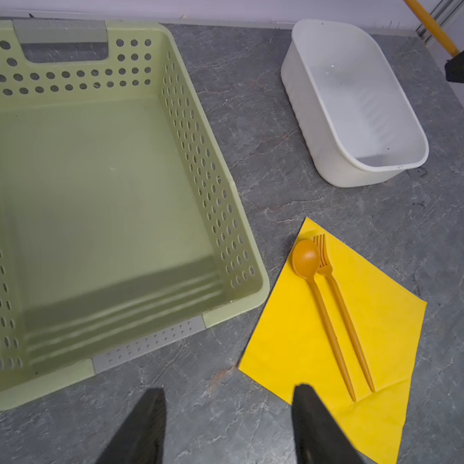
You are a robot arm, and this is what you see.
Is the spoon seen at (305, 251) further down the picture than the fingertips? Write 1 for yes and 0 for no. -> 0.
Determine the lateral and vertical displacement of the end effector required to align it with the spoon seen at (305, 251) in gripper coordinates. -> The in-plane displacement from the gripper axis to the spoon seen at (305, 251) amounts to 10.1cm right and 7.6cm down.
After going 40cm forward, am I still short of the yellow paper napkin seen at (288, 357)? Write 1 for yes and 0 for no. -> 0
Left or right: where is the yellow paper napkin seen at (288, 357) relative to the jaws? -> In the photo, the yellow paper napkin seen at (288, 357) is found to the right of the gripper.
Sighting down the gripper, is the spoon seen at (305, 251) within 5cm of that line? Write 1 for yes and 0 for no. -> 0
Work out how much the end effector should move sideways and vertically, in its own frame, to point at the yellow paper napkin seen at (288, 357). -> The sideways and vertical offset from the gripper's axis to the yellow paper napkin seen at (288, 357) is 7.3cm right and 15.9cm down.
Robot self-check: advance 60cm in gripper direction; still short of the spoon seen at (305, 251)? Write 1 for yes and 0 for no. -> 0
